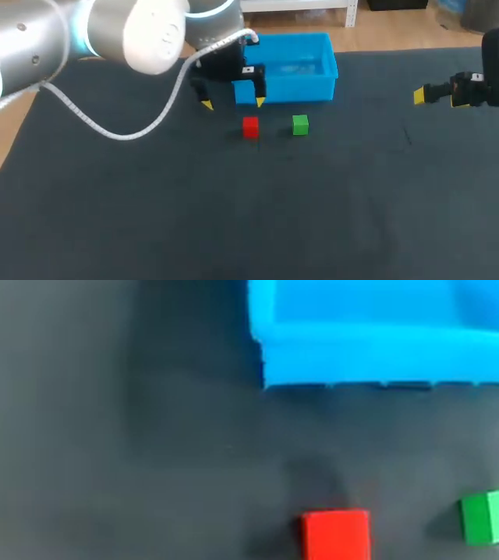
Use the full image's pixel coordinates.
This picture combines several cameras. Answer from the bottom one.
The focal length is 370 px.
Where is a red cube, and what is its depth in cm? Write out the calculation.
Pixel: (337, 538)
Edges: (302, 541), (372, 541)
Size in pixels = 372 - 302 = 70 px
Physical size ≈ 3.4 cm
Depth = focal length × physical size / size in pixels = 370 × 3.4 / 70 = 18.0 cm
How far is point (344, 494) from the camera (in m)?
0.206
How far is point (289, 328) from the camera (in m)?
0.150
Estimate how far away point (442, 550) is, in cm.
20.2
